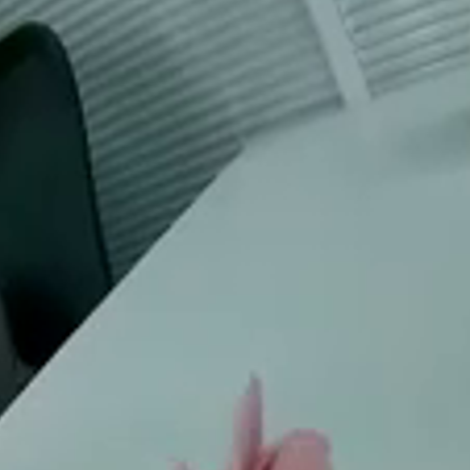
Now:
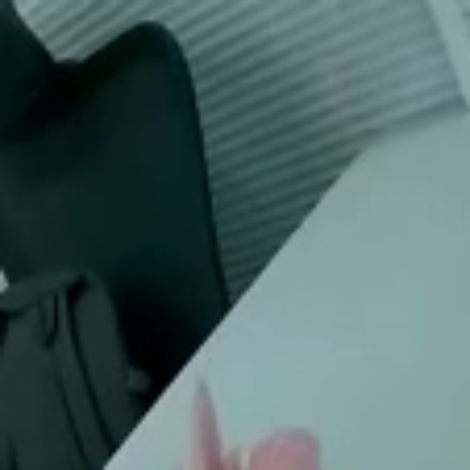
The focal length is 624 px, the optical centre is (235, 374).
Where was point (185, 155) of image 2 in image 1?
[71, 153]
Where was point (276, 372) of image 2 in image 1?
[132, 354]
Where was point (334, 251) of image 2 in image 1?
[204, 241]
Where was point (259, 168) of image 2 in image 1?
[144, 166]
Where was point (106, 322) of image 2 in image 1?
out of view
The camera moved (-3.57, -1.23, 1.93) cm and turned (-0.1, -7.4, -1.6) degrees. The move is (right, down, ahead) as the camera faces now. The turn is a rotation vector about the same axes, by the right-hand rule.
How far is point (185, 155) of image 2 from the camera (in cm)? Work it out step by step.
Same point in image 1: (71, 153)
Lens distortion: too large to triangulate
Depth by eye: about 71.0 cm
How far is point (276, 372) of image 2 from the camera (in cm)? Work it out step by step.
Same point in image 1: (132, 354)
Lens distortion: small
With the camera's turn undone = (132, 354) rotated by (0.1, 7.4, 1.6) degrees = (214, 351)
Shift in x = 214 - 276 = -62 px
Pixels from centre = 214 - 235 = -21 px
Depth = (focal length * move right - pixels from centre * move ahead) / shift = (624 * (-3.57) - (-21) * 1.93) / (-62) = (-2227.68 - (-40.53)) / (-62) = -2187.15 / (-62) = 35.3 cm
